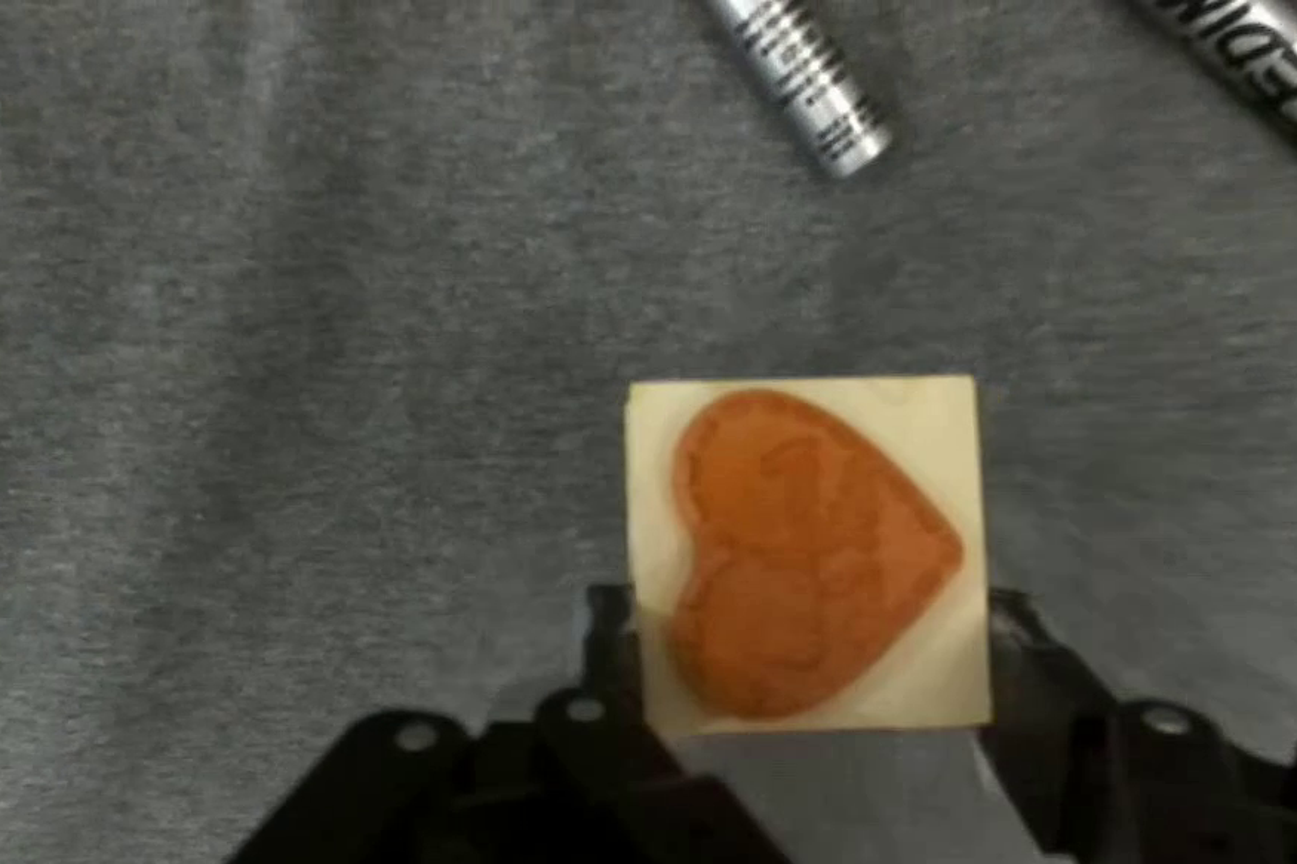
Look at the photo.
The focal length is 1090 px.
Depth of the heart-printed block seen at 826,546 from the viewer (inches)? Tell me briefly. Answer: The camera sees the heart-printed block seen at 826,546 at a depth of 6.0 in.
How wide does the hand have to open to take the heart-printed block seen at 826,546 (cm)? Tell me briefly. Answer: The estimated width of the heart-printed block seen at 826,546 is 4.1 cm.
